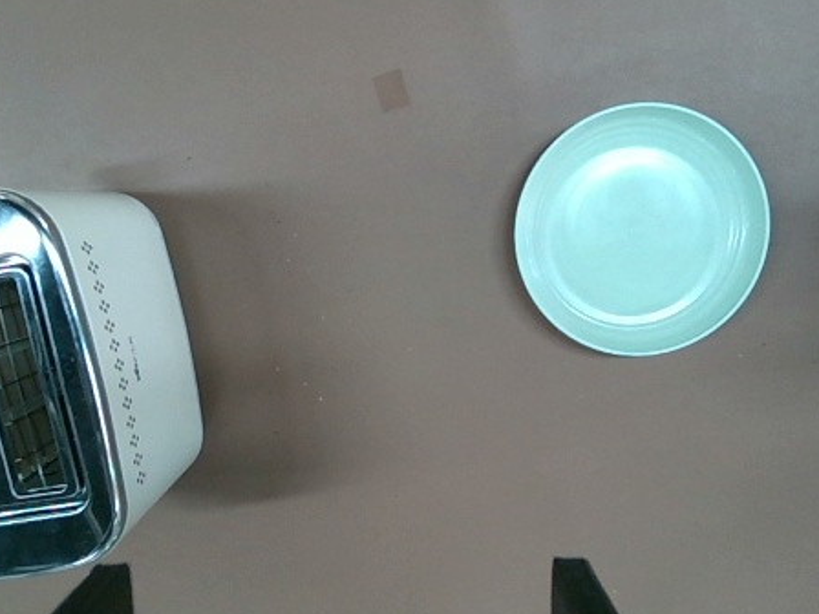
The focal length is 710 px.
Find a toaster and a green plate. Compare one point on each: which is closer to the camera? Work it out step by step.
Toaster: at (50, 287), depth: about 42.4 cm
Green plate: at (644, 220), depth: about 57.0 cm
Depths: 42.4 < 57.0
Answer: toaster
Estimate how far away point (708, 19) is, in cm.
55.0
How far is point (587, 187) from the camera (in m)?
0.568
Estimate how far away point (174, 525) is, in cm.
64.1
